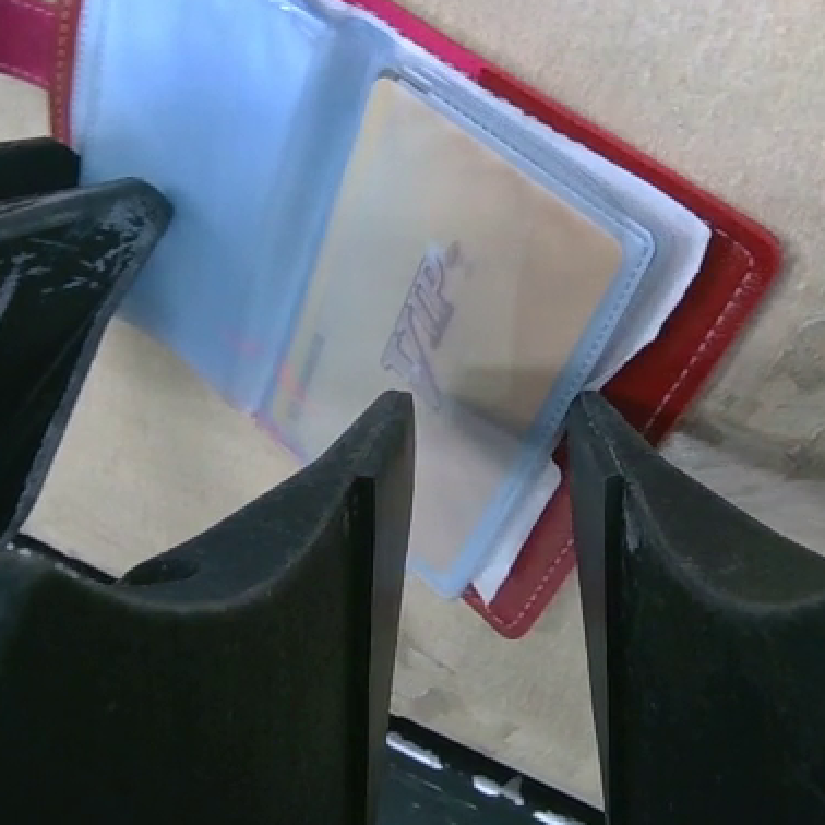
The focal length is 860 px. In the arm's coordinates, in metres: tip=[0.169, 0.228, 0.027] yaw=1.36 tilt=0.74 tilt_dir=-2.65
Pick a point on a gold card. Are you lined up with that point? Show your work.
Gold card: pixel (461, 284)
Going straight down, the gripper lands at: (510, 395)
Error right in the picture ≈ -0.010 m
Error up in the picture ≈ 0.019 m
Picture right, in the arm's axes = (cos(yaw), sin(yaw)) = (cos(1.36), sin(1.36)) = (0.209, 0.978)
Picture up, in the arm's axes = (-sin(yaw), cos(yaw)) = (-0.978, 0.209)
Move = error right × picture right + error up × picture up = -0.010 × (0.209, 0.978) + 0.019 × (-0.978, 0.209) = (-0.021, -0.006) m
Target = tip + move = (0.169, 0.228) + (-0.021, -0.006) = (0.148, 0.222) m
Length of the move = √((-0.021)² + (-0.006)²) = 0.022 m
Lined up (within 0.02 m)? 0.022 ≥ 0.02, so no
